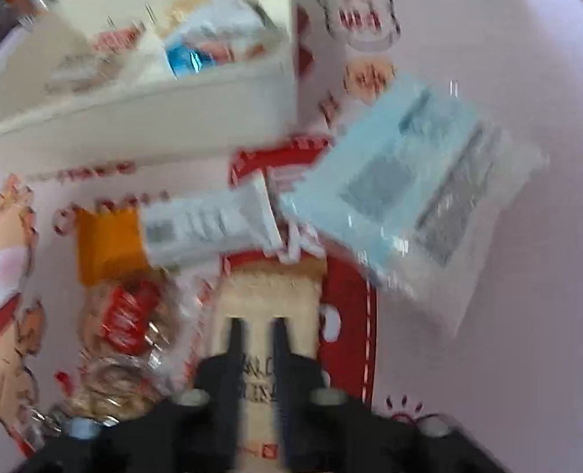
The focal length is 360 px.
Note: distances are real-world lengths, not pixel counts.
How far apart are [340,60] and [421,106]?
4.28 inches

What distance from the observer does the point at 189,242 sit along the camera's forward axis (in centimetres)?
19.6

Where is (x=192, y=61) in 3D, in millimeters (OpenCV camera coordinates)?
(-85, -157, 278)

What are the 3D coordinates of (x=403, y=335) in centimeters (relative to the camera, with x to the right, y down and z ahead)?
(6.4, 5.5, 18.7)

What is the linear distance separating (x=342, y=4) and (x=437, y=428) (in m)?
0.395

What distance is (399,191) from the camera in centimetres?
18.9

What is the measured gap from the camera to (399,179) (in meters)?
0.193

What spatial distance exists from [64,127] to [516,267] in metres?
0.325

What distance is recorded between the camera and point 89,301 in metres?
0.220

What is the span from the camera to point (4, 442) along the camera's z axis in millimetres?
177

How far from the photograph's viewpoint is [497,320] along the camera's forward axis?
18.1 cm

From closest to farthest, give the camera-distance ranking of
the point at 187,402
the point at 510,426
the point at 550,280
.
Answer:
the point at 187,402 → the point at 510,426 → the point at 550,280

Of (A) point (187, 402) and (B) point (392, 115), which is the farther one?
(B) point (392, 115)

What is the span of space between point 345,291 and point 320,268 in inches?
0.78

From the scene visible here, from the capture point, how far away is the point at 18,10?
43.2 centimetres

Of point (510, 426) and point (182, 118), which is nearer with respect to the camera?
point (510, 426)

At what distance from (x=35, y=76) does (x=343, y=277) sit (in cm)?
39.9

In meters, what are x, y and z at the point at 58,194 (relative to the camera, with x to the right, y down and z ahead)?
(-0.211, -0.039, 0.268)

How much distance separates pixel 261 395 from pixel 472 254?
0.441 feet

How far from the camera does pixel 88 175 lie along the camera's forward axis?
0.270 metres

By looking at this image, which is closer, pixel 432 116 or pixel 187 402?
pixel 187 402

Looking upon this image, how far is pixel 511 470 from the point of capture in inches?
5.56

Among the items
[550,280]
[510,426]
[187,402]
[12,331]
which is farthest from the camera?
[12,331]
